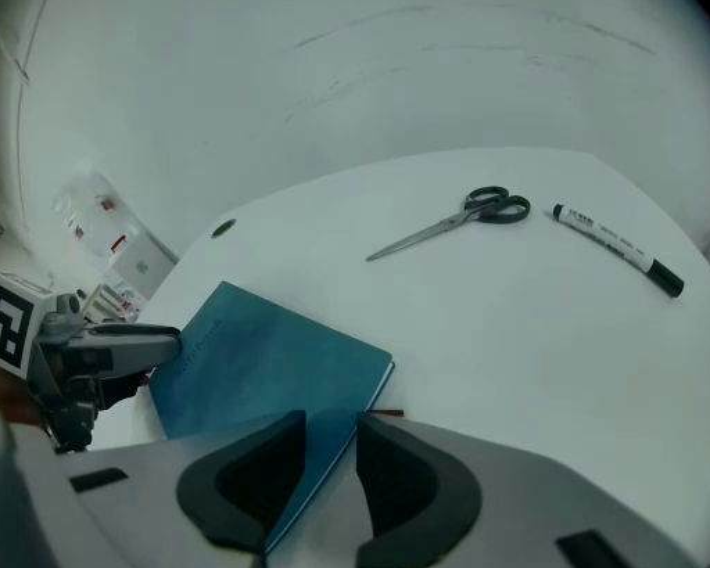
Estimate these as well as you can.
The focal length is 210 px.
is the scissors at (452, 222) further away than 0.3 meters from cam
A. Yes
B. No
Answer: B.
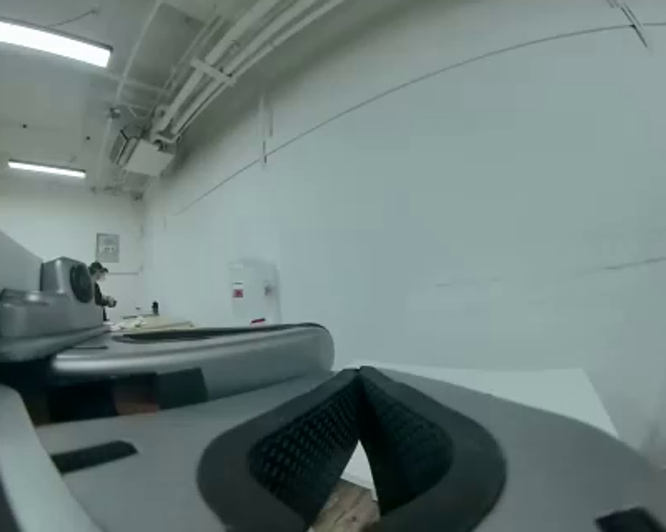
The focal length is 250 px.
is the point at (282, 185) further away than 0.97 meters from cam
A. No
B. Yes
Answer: B.
